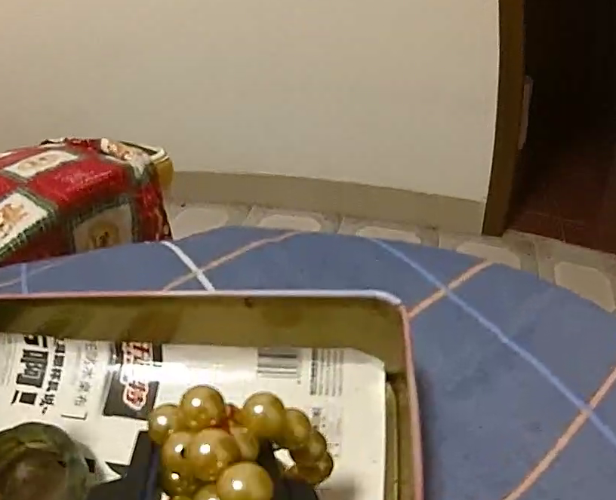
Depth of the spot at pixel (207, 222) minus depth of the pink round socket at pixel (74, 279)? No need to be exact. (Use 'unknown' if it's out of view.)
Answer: unknown
